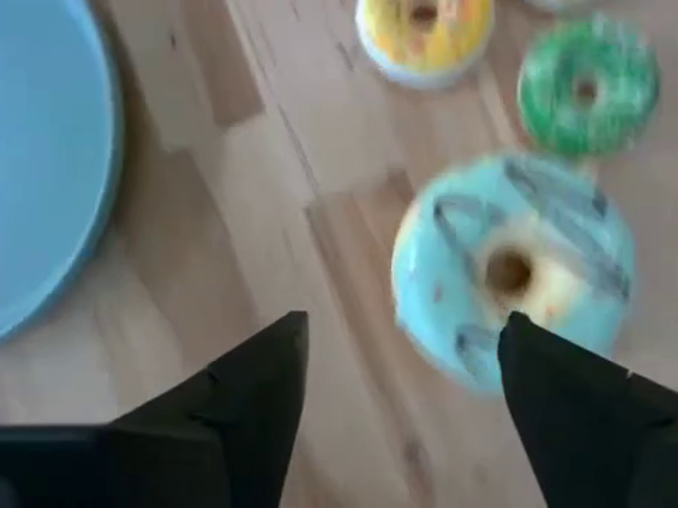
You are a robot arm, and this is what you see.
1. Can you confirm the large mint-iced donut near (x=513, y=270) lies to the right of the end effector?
yes
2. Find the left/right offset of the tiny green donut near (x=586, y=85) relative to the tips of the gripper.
65 mm right
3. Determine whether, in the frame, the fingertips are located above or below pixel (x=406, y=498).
above
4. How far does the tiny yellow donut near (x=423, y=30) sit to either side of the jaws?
8 mm right
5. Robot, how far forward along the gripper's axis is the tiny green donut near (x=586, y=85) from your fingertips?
about 72 mm
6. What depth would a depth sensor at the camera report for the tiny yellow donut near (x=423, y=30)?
about 157 mm
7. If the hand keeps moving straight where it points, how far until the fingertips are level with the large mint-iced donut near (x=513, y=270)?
about 48 mm
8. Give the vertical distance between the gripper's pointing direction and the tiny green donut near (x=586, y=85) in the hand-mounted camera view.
58 mm up
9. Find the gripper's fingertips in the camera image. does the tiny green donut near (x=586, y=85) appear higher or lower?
higher
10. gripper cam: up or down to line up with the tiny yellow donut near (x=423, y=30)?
up
